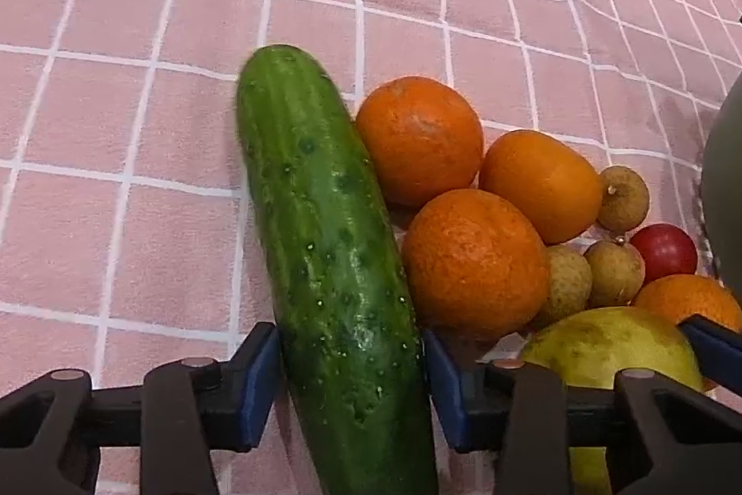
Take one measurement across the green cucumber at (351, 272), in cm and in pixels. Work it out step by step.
True size ≈ 3.5 cm
Opposite edges: (271, 288), (400, 263)
Apparent size = √((400 - 271)² + (288 - 263)²) = 131 px
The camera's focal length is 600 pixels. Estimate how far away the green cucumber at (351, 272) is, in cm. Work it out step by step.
Distance from the camera = focal length · true size / apparent size = 600 · 3.5 / 131 = 16.0 cm
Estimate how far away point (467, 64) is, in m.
0.25
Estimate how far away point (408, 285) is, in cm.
17.2
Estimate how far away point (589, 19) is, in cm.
29.2
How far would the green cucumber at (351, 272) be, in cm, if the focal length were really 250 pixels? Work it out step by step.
Distance from the camera = focal length · true size / apparent size = 250 · 3.5 / 131 = 6.7 cm
